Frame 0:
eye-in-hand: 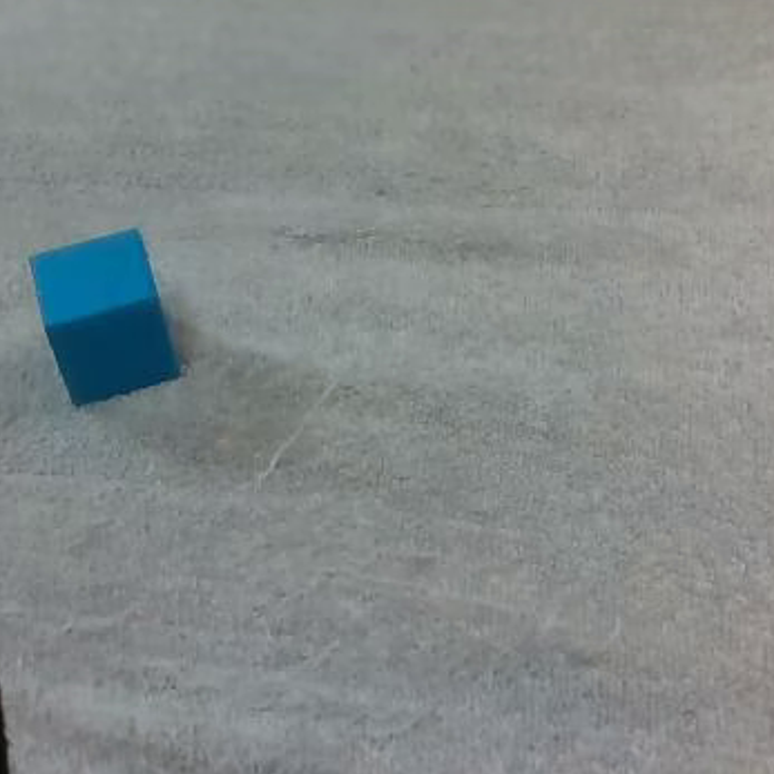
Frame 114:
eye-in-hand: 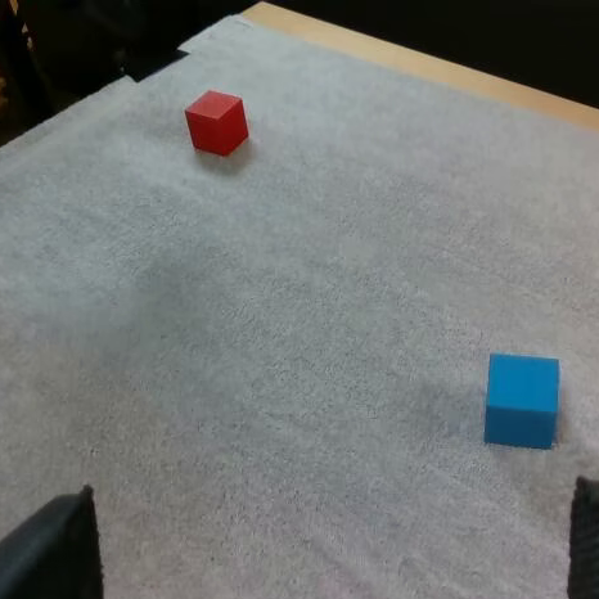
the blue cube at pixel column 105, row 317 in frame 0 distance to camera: 46 centimeters
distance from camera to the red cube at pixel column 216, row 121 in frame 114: 70 centimeters
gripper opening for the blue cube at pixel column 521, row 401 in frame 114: 4 centimeters
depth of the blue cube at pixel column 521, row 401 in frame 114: 46 centimeters
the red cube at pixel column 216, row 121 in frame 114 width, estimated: 5 centimeters
